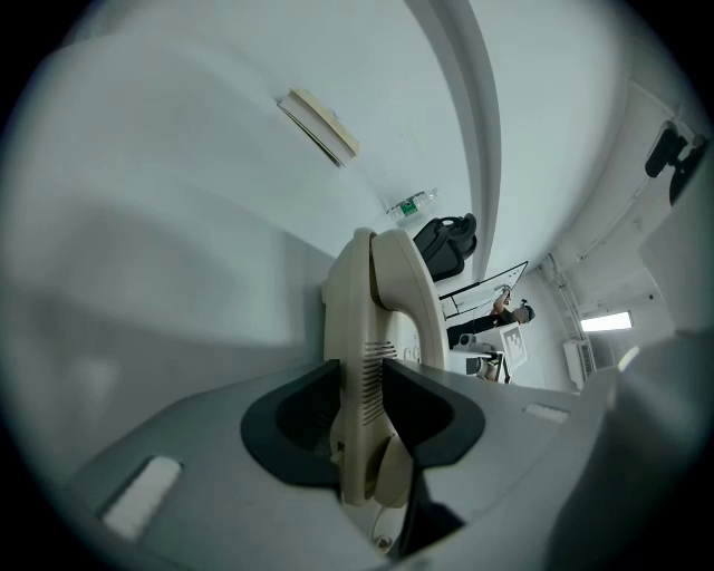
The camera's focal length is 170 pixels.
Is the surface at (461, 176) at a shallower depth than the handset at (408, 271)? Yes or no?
no

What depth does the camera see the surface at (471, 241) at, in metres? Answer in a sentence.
The surface at (471, 241) sits 0.936 metres from the camera.

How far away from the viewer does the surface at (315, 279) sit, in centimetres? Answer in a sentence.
The z-distance from the camera to the surface at (315, 279) is 17.2 centimetres.

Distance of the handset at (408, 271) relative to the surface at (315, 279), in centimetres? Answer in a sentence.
From the surface at (315, 279) to the handset at (408, 271) it is 10.3 centimetres.

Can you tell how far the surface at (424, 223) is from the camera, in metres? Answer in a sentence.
The surface at (424, 223) has a depth from the camera of 1.289 metres.

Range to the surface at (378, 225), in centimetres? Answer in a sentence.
The camera sees the surface at (378, 225) at a depth of 48.2 centimetres.

